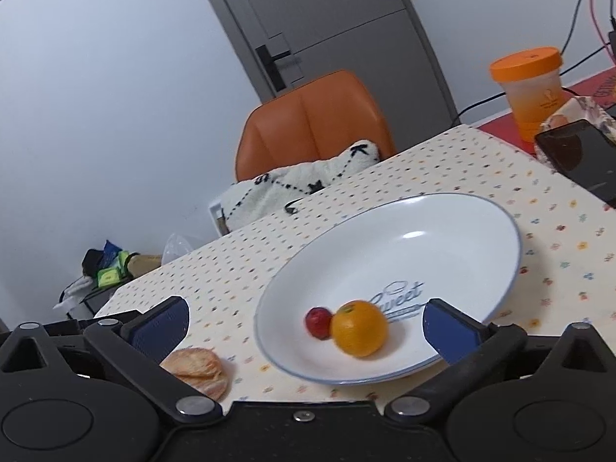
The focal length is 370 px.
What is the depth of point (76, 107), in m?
1.665
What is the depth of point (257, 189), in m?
0.978
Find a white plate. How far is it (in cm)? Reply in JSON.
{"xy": [456, 241], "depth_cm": 28.3}
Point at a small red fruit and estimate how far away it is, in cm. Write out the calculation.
Pixel: (318, 321)
Endpoints: (316, 338), (319, 306)
Size in the image = sqrt((319 - 316)^2 + (338 - 306)^2) = 32 px
True size: about 2.5 cm
Depth = focal length * true size / size in the image = 370 * 2.5 / 32 = 28.9 cm
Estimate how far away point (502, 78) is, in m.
0.385
